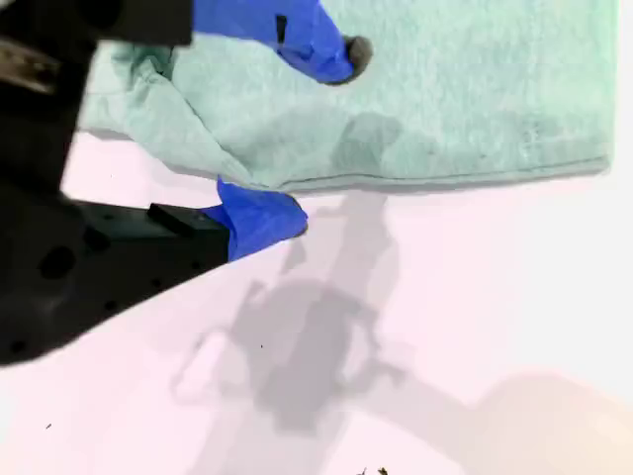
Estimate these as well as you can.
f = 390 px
(1) Along the viewing direction, how far away is pixel (301, 367)?
Solution: 0.126 m
(2) Does the camera see pixel (160, 321) at a greater distance than pixel (282, 443)? Reply YES or NO.
Solution: YES
(3) Let me know the depth of pixel (293, 416).
Solution: 0.124 m
(4) For this image, determine the depth of pixel (613, 347).
Solution: 0.091 m
(5) Is it the case that pixel (62, 456) lies farther from the camera than pixel (442, 262)? Reply YES or NO.
Solution: YES
(6) Estimate the real-world distance between pixel (62, 456) and pixel (293, 416).
Solution: 0.131 m
